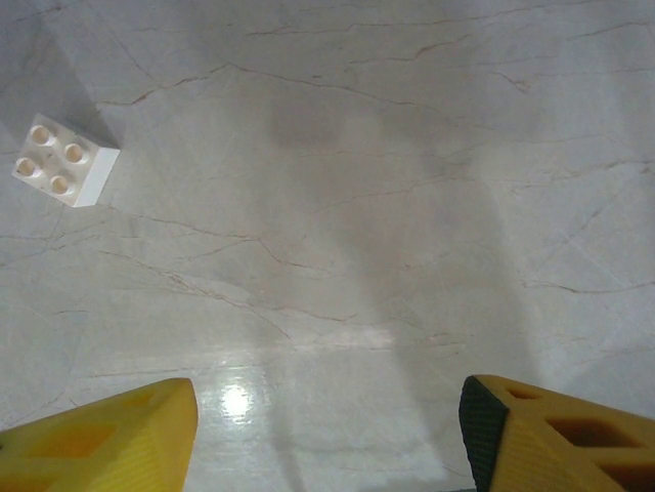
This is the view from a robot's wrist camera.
How far apart are the square four-stud white brick at pixel (63, 160) and the surface at (564, 260) in real space, point to point, in centimeters? -> About 25.3 cm
How far apart are the surface at (361, 289) and the surface at (407, 421) in real space, point to point, in centimeters? -> About 8.3 cm
How far apart are the surface at (445, 95) and the surface at (187, 289) in real space, point to point, in centimeters? -> About 16.5 cm
